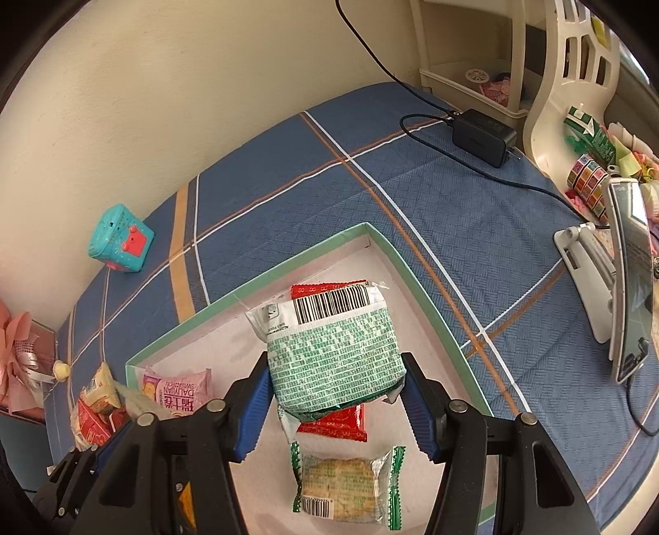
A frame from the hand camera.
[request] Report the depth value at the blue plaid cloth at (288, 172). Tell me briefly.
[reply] Close to 0.27 m.
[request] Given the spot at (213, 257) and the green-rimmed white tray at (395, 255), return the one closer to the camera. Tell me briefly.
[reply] Going with the green-rimmed white tray at (395, 255).
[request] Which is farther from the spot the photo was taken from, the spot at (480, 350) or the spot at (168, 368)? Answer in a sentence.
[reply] The spot at (168, 368) is further away.
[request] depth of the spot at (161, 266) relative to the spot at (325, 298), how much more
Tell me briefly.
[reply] 0.16 m, approximately.
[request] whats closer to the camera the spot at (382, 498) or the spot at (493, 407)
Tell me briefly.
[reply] The spot at (382, 498).
